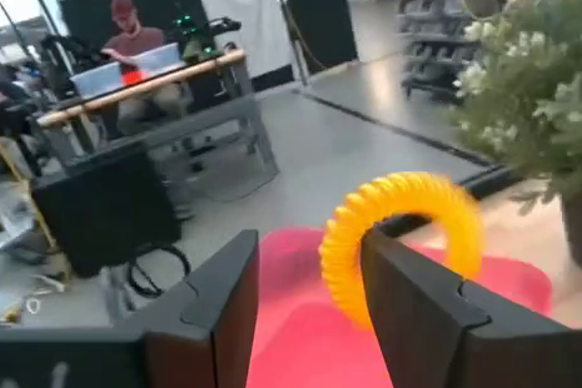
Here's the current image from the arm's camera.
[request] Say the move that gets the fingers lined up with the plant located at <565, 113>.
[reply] right by 137 mm, up by 18 mm
